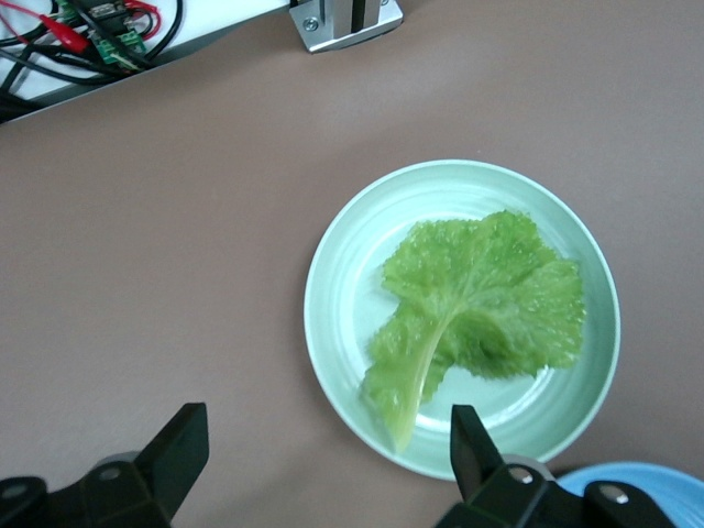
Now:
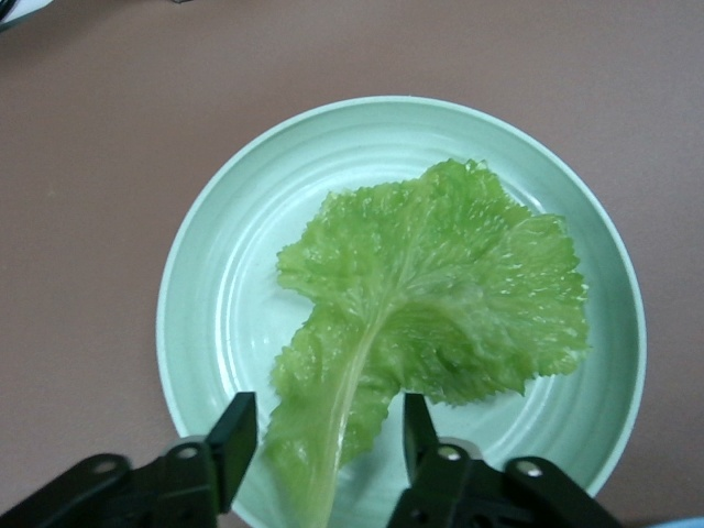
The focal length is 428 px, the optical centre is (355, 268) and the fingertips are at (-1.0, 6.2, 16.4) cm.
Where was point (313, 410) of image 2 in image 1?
[400, 372]
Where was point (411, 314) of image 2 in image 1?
[468, 317]
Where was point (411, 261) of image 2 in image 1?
[472, 281]
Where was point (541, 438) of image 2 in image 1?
[540, 407]
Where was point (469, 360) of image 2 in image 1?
[501, 351]
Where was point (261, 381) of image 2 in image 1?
[360, 348]
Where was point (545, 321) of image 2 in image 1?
[555, 332]
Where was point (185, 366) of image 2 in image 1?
[317, 335]
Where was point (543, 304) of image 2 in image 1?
[556, 321]
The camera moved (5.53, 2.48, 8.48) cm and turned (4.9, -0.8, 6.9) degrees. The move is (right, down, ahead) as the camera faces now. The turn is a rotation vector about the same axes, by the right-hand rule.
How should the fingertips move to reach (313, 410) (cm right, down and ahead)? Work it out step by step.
In image 1: (400, 372)
Lens distortion: small
Corrected for the turn = (400, 372) rotated by (-4.9, 0.8, -6.9) degrees = (422, 405)
Shift in x = 422 - 313 = 109 px
Pixels from centre = 422 - 355 = 67 px
Depth = (focal length * move right - pixels from centre * move ahead) / shift = (428 * 5.53 - 67 * 8.48) / 109 = (2366.84 - 568.16) / 109 = 1798.68 / 109 = 16.5 cm
Right of the camera = (x - centre x) * depth / focal length = (313 - 355) * 16.5 / 428 = -1.6 cm
Down from the camera = (y - centre y) * depth / focal length = (410 - 268) * 16.5 / 428 = 5.5 cm
From the fingertips = (right, down, depth) - fingertips = (-1.6, 5.5, 16.5) - (-1.0, 6.2, 16.4) = (-0.6, -0.7, 0.1) cm
Between the fingers? yes
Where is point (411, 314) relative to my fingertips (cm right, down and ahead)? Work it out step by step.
In image 1: (468, 317)
Lens distortion: small
Corrected for the turn = (468, 317) rotated by (-4.9, 0.8, -6.9) degrees = (483, 340)
Shift in x = 483 - 411 = 72 px
Pixels from centre = 483 - 355 = 128 px
Depth = (focal length * move right - pixels from centre * move ahead) / shift = (428 * 5.53 - 128 * 8.48) / 72 = (2366.84 - 1085.44) / 72 = 1281.4 / 72 = 17.8 cm
Right of the camera = (x - centre x) * depth / focal length = (411 - 355) * 17.8 / 428 = 2.3 cm
Down from the camera = (y - centre y) * depth / focal length = (314 - 268) * 17.8 / 428 = 1.9 cm
From the fingertips = (right, down, depth) - fingertips = (2.3, 1.9, 17.8) - (-1.0, 6.2, 16.4) = (3.3, -4.3, 1.4) cm
Between the fingers? no
